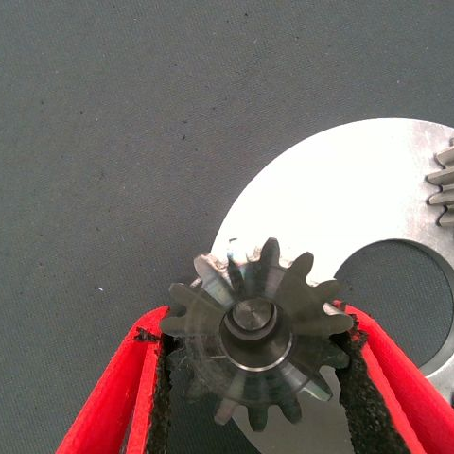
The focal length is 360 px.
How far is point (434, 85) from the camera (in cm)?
13.5
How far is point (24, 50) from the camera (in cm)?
13.4
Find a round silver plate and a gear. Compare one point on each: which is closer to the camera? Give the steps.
Round silver plate: pixel (346, 189), depth ≈ 12.6 cm
Gear: pixel (256, 326), depth ≈ 8.4 cm
Comparison: 8.4 < 12.6
Answer: gear
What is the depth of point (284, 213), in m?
0.126
